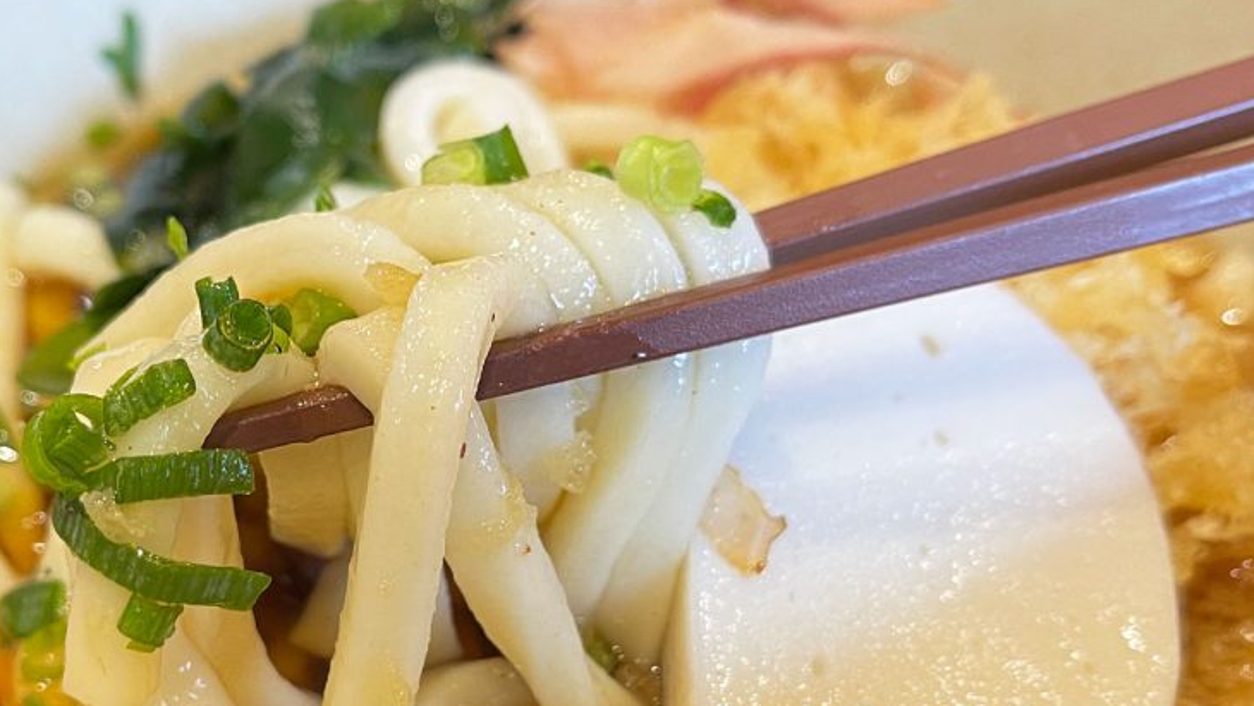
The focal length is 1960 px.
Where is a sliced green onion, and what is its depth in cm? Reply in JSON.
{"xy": [153, 566], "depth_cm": 14.0}
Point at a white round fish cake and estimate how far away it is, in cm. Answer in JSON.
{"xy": [921, 627], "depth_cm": 16.1}
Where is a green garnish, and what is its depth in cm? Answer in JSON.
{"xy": [306, 110], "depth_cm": 22.3}
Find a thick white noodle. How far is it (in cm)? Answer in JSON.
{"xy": [397, 557], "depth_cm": 14.3}
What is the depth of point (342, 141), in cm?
22.2
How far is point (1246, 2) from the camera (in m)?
0.213
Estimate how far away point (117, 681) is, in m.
0.143
